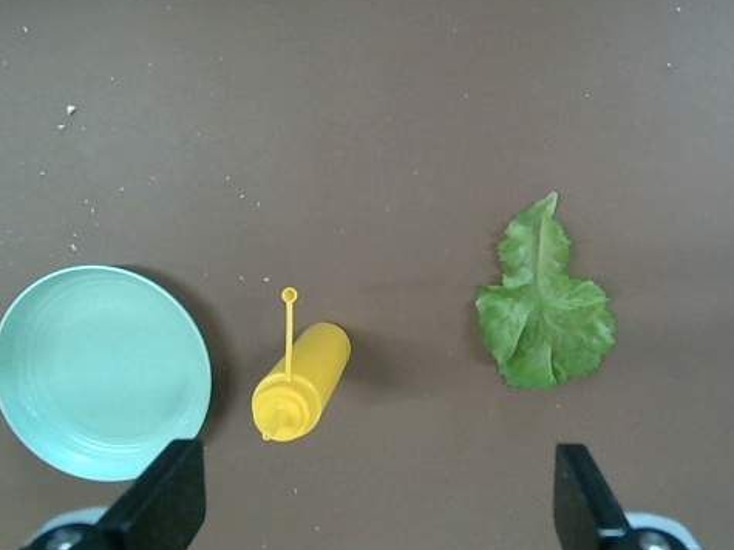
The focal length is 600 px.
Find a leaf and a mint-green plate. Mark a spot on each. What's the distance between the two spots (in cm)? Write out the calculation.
Leaf: pixel (549, 325), depth ≈ 52.3 cm
Mint-green plate: pixel (99, 359), depth ≈ 54.3 cm
Difference across the image ≈ 40.8 cm
Depth difference = 54.3 - 52.3 = 2.0 cm
Distance = sqrt(difference across the image^2 + depth difference^2) = sqrt(40.8^2 + 2.0^2) = 40.8 cm
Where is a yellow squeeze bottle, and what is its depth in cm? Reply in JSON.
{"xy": [291, 397], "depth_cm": 39.0}
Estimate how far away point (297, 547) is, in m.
0.57
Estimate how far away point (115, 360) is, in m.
0.54
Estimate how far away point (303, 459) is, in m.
0.56
